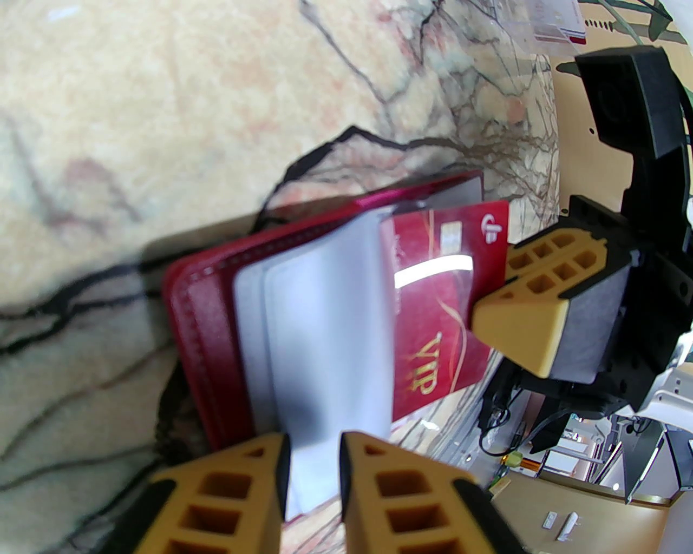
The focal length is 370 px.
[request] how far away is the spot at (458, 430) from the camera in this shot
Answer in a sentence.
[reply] The depth at the spot at (458, 430) is 244mm.
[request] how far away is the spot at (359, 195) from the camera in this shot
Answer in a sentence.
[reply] The depth at the spot at (359, 195) is 103mm.
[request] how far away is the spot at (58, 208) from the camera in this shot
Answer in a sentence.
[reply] The depth at the spot at (58, 208) is 49mm.
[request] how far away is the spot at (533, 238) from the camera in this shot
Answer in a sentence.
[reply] The depth at the spot at (533, 238) is 141mm.
